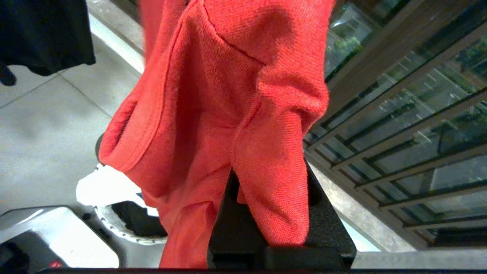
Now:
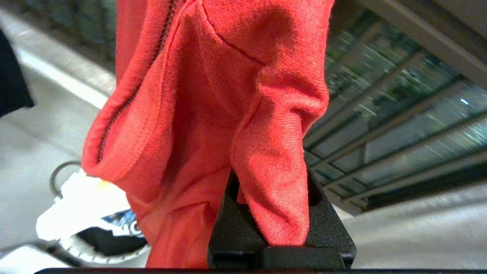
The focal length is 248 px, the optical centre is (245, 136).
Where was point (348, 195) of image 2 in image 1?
[413, 222]
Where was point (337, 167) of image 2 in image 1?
[401, 187]
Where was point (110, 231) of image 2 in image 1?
[145, 209]
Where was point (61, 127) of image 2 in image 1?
[114, 98]
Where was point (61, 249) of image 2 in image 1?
[95, 217]
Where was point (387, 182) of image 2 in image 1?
[471, 216]
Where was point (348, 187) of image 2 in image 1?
[413, 213]
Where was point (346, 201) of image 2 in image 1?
[409, 229]
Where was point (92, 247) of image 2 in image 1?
[123, 223]
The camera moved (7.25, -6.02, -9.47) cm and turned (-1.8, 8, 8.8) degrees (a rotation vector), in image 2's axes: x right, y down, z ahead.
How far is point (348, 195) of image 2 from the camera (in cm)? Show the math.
Same point in image 1: (413, 222)
Lens distortion: small
Corrected for the turn = (413, 222) rotated by (1.8, -8, -8.8) degrees = (375, 185)
Disparity in x = 375 - 348 = 27 px
Pixels from centre = 375 - 245 = 130 px
Depth = (focal length * move right - pixels from centre * move ahead) / disparity = (248 * 7.25 - 130 * (-9.47)) / 27 = (1798 - (-1231.1)) / 27 = 3029.1 / 27 = 112.2 cm
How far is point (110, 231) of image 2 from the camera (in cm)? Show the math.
Same point in image 1: (145, 209)
Lens distortion: small
Corrected for the turn = (145, 209) rotated by (1.8, -8, -8.8) degrees = (116, 223)
Disparity in y = 223 - 231 = -8 px, too small to triangulate
Estimated depth ≈ 79.8 cm
